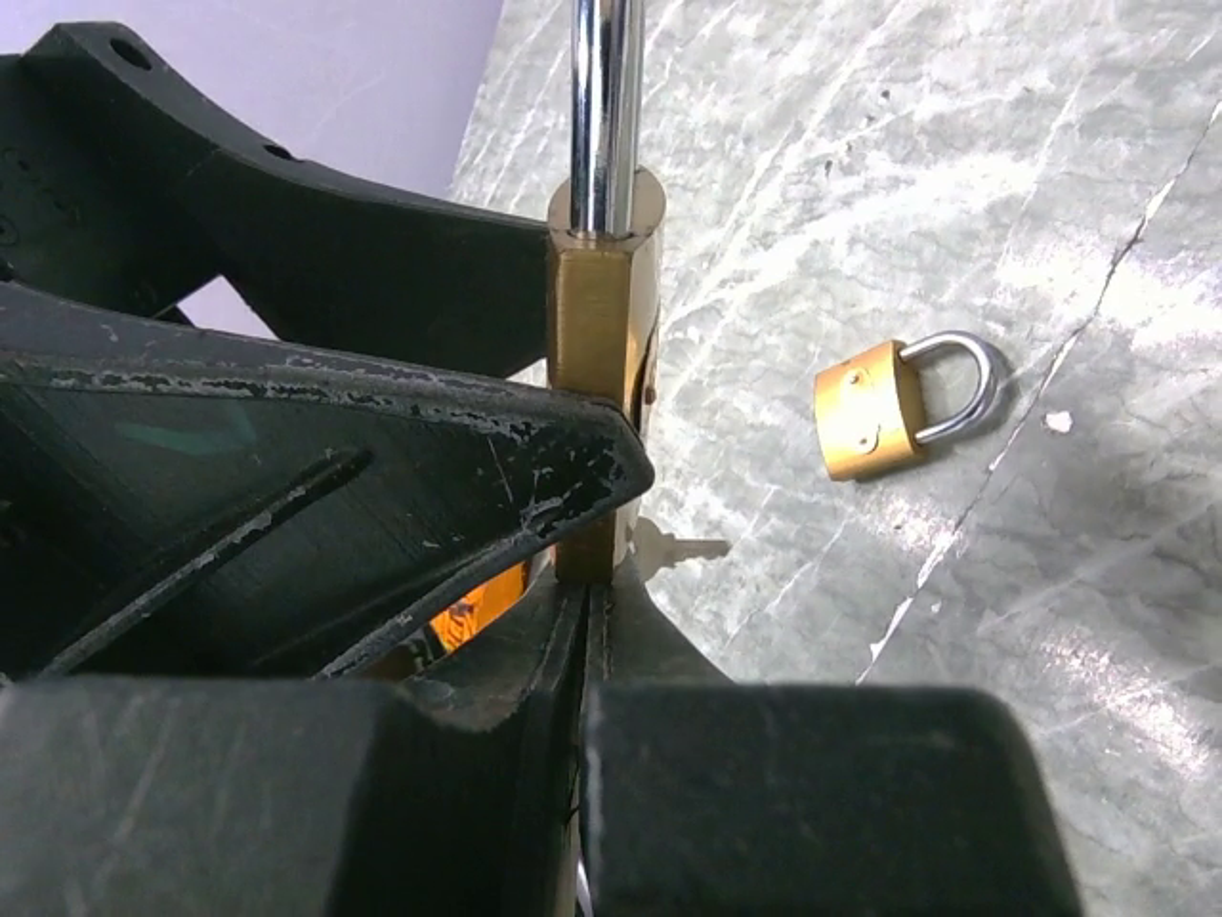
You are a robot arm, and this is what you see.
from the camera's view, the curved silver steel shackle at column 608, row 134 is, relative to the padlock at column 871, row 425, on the left.
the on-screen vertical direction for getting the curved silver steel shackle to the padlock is down
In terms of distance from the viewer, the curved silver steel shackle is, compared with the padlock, closer.
